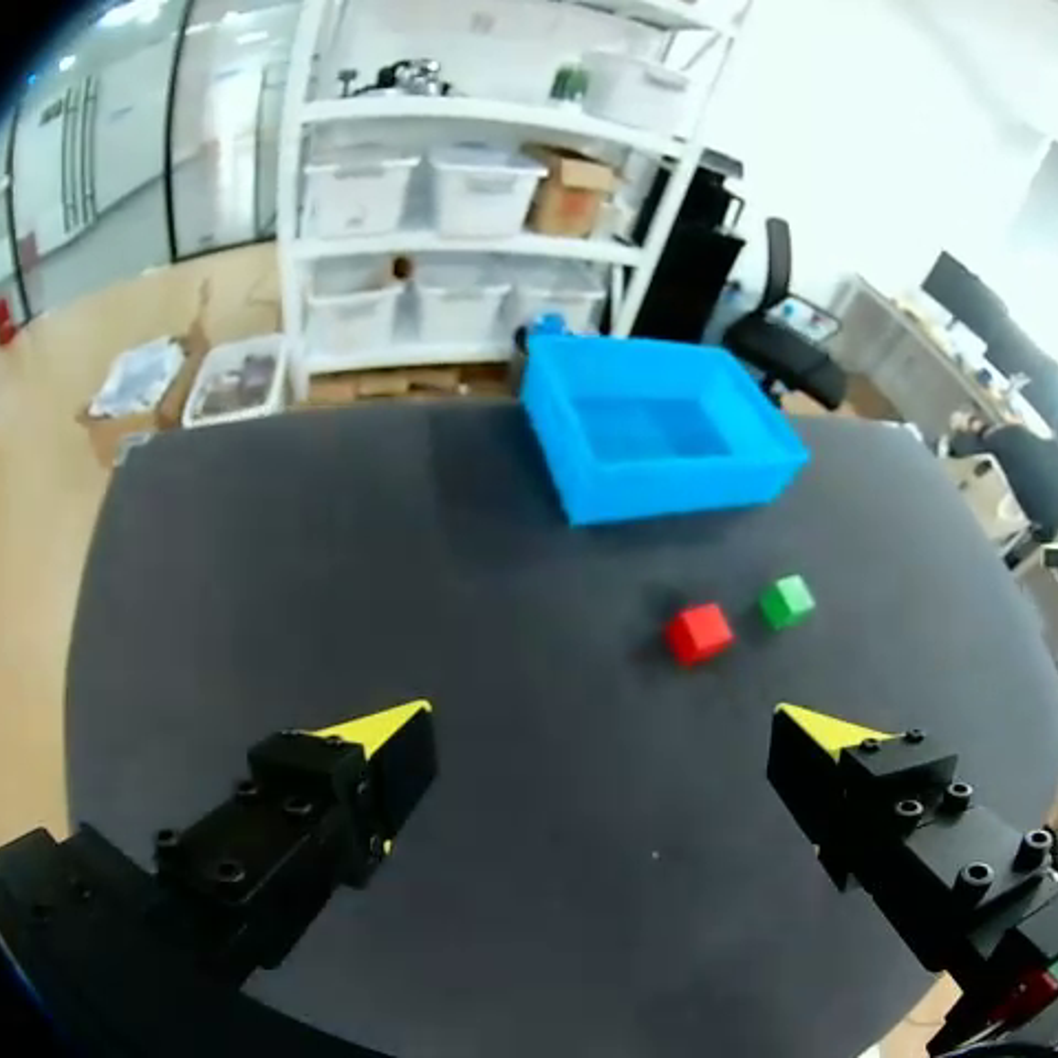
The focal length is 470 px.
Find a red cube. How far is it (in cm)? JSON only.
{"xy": [697, 633], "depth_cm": 30.4}
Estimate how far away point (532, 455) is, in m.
0.395
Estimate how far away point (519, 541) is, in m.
0.339
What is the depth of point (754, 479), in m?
0.398
